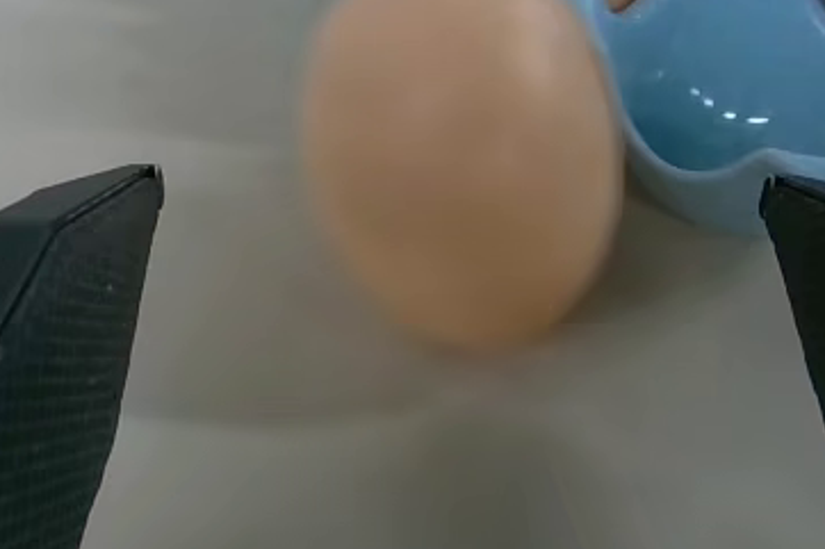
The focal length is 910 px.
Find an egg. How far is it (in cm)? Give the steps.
Location: (466, 142)
Endpoints: (301, 150), (621, 150)
Span in the image = 621 - 301 = 320 px
Actual span ~ 4.0 cm
Depth = focal length * actual span / span in the image = 910 * 4.0 / 320 = 11.4 cm
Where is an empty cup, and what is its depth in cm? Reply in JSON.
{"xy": [730, 117], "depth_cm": 15.0}
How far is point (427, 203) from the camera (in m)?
0.11
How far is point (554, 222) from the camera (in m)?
0.11
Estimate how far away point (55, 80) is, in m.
0.16
